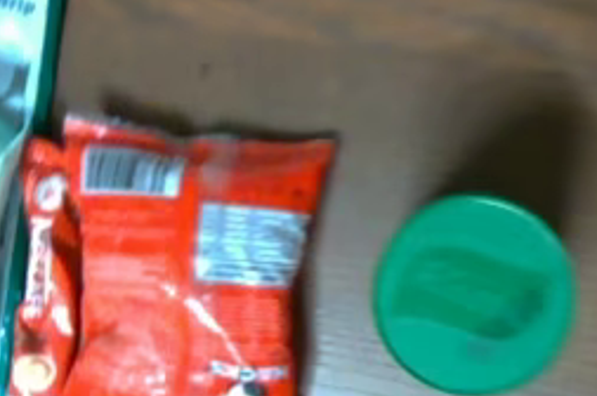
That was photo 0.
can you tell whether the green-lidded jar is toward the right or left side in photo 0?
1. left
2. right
2
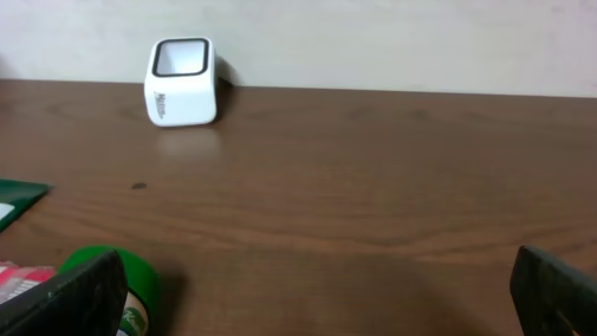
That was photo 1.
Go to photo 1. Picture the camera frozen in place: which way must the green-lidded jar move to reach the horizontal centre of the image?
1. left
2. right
2
